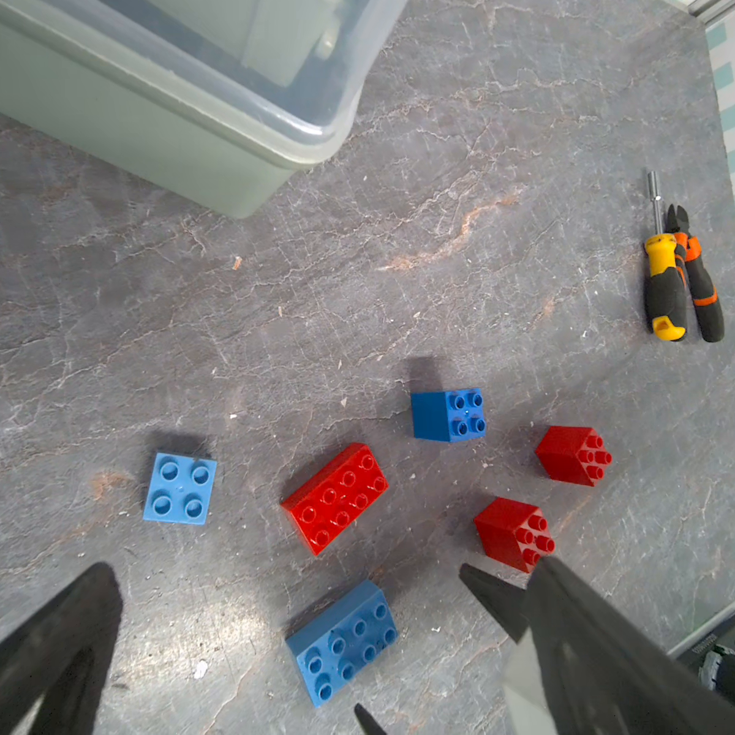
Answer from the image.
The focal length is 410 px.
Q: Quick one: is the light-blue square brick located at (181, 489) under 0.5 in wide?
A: No
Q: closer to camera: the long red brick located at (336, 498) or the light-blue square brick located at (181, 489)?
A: The light-blue square brick
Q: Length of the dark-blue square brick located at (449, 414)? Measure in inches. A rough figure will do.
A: 2 in
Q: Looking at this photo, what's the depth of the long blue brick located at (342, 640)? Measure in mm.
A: 245 mm
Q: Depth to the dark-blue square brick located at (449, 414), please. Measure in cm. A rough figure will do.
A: 28 cm
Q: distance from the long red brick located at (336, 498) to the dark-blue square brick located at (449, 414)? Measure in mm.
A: 92 mm
